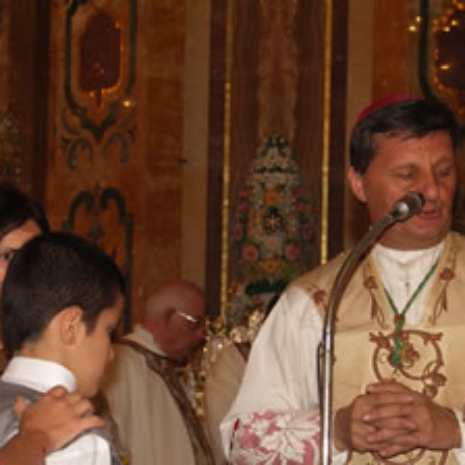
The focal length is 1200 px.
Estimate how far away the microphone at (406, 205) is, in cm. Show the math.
Edge pixels: (390, 217), (423, 196)
Real size parallel to the image plane ≈ 7.4 cm
Apparent size = √((423 - 390)² + (217 - 196)²) = 39 px
Distance = focal length · real size / apparent size = 1200 · 7.4 / 39 = 227.7 cm
